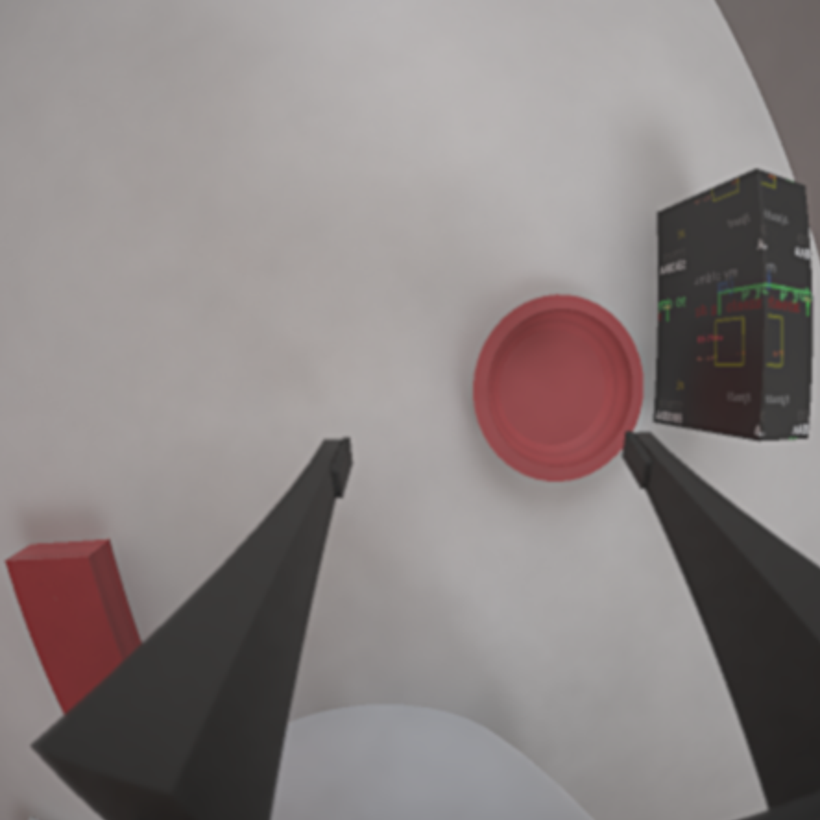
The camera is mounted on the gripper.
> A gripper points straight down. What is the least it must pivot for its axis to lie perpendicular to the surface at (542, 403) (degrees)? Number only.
0
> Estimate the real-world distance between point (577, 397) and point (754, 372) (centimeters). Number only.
6
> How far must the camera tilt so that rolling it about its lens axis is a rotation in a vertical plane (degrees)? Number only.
81
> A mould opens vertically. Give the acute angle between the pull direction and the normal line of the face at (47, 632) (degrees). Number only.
0
